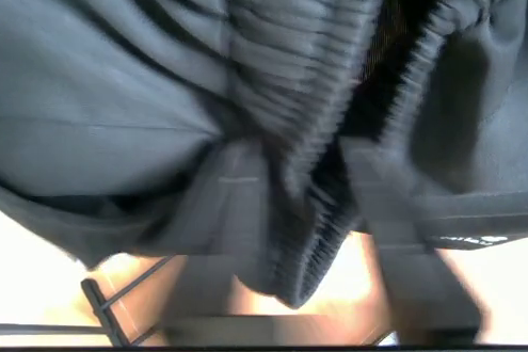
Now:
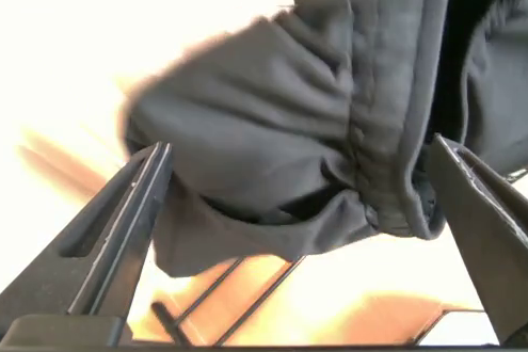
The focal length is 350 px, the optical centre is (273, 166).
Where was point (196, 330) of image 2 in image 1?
[128, 313]
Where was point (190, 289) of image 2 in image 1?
[127, 270]
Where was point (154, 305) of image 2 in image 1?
[84, 281]
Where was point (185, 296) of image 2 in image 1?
[121, 276]
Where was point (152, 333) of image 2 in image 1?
[78, 312]
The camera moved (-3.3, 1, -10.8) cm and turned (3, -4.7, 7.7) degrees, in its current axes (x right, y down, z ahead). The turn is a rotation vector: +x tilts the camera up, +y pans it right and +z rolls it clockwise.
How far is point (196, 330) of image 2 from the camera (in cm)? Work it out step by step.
Match in image 1: (128, 313)
Lens distortion: small
With the camera's turn undone = (128, 313) rotated by (-3, 4.7, -7.7) degrees = (179, 347)
Parallax in x = 179 - 196 = -17 px
Pixels from centre = 179 - 273 = -94 px
Depth = (focal length * move right - pixels from centre * move ahead) / parallax = (350 * (-3.3) - (-94) * (-10.8)) / (-17) = (-1155 - 1015.2) / (-17) = -2170.2 / (-17) = 127.7 cm
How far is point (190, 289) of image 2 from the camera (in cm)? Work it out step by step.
Match in image 1: (127, 270)
Lens distortion: small
With the camera's turn undone = (127, 270) rotated by (-3, 4.7, -7.7) degrees = (173, 304)
Parallax in x = 173 - 190 = -17 px
Pixels from centre = 173 - 273 = -100 px
Depth = (focal length * move right - pixels from centre * move ahead) / parallax = (350 * (-3.3) - (-100) * (-10.8)) / (-17) = (-1155 - 1080) / (-17) = -2235 / (-17) = 131.5 cm
